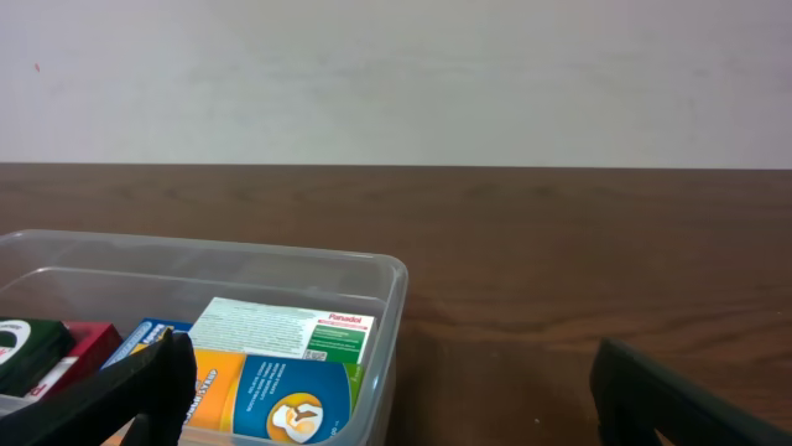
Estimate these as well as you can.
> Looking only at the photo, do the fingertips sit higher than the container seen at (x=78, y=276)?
No.
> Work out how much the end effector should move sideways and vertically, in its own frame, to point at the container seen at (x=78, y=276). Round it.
It's 0.25 m to the left and 0.10 m down in the gripper's frame.
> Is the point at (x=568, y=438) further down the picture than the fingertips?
Yes.
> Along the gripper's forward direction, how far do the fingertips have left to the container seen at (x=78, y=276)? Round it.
That'd be 0.20 m.
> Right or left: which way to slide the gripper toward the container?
Confirmed: left.
